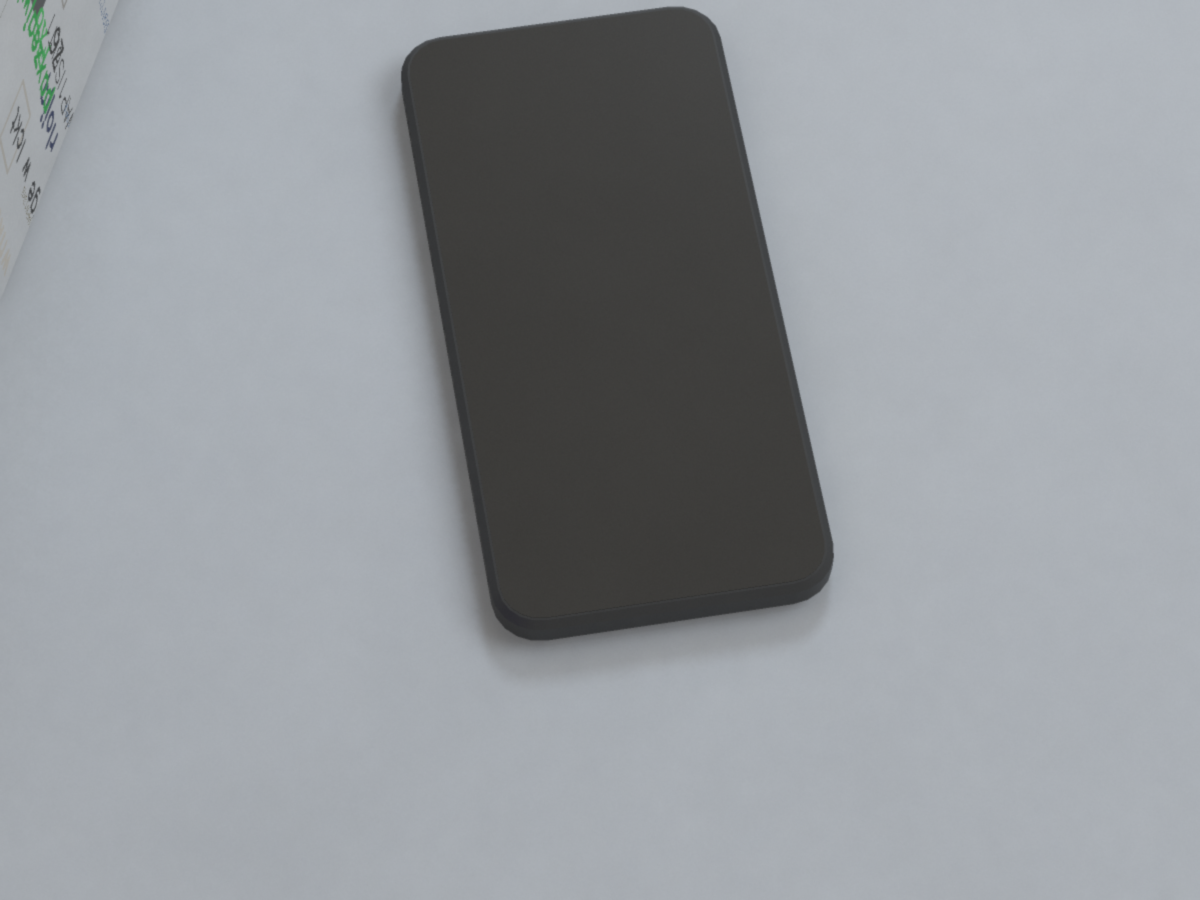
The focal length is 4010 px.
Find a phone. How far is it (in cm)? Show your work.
Position in the image: (612, 325)
Edge pixels: (447, 350), (777, 292)
Span in the image = sqrt((777 - 447)**2 + (350 - 292)**2) = 335 px
Actual span ~ 7.2 cm
Distance from the camera = focal length * actual span / span in the image = 4010 * 7.2 / 335 = 86.2 cm
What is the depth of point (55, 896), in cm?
80.1
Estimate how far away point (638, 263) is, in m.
0.864
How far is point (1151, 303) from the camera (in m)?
0.870
